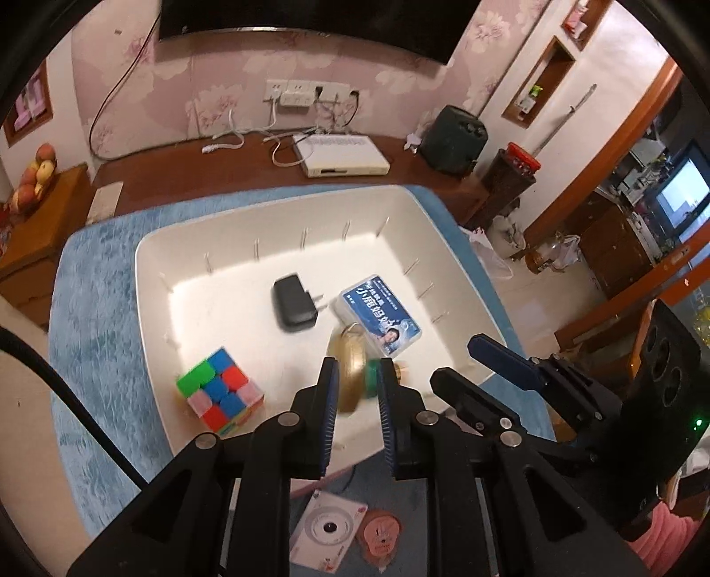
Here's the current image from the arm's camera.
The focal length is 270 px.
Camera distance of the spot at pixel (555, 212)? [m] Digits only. 1.251
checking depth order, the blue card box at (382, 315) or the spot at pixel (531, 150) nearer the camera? blue card box at (382, 315)
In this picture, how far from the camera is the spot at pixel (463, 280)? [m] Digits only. 0.312
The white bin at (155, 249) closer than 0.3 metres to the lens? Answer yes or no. Yes.
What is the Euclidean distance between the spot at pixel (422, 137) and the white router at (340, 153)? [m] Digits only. 0.577
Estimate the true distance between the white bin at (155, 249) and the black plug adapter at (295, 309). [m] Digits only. 0.153
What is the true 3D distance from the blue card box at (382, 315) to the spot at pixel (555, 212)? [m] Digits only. 1.610
